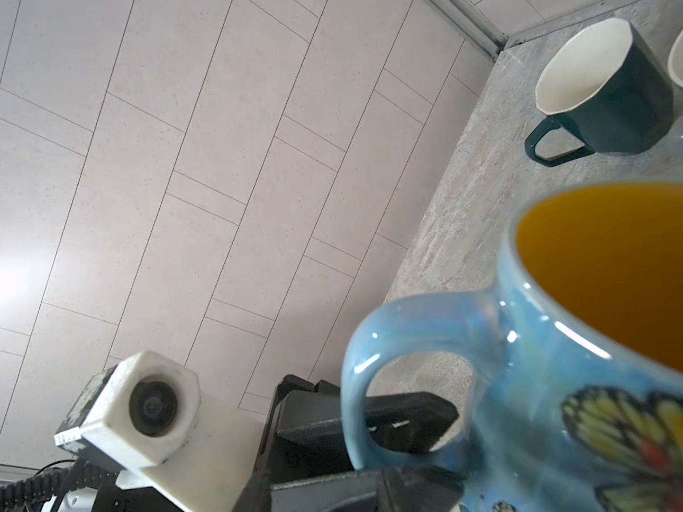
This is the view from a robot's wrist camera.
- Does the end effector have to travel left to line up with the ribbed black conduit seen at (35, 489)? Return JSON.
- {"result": true}
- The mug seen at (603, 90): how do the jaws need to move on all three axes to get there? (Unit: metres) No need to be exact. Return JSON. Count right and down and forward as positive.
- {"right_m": 0.25, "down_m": -0.09, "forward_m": 0.29}
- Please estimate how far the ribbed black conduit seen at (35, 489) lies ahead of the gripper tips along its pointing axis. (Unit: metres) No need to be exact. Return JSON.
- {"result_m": 0.03}
